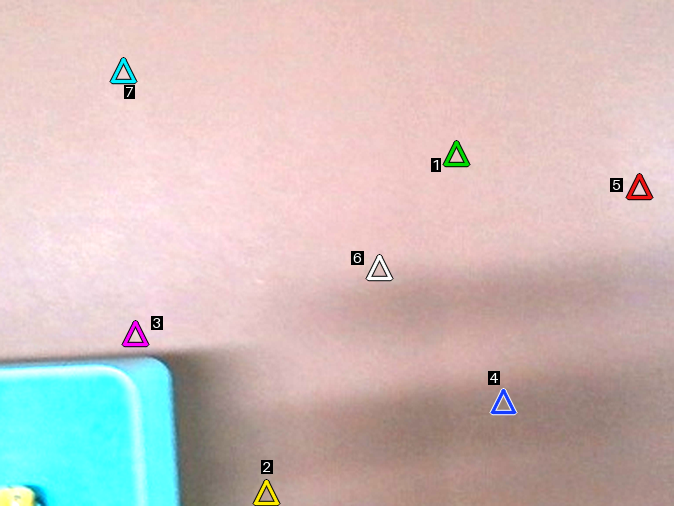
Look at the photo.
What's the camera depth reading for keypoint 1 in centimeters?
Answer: 39.1
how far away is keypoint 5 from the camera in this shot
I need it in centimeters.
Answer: 39.3
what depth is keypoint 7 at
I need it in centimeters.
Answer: 38.8
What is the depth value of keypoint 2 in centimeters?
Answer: 38.3
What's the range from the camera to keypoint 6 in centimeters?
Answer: 38.9
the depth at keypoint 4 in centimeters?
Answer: 38.8
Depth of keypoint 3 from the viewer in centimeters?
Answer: 38.4
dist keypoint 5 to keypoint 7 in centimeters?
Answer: 29.9
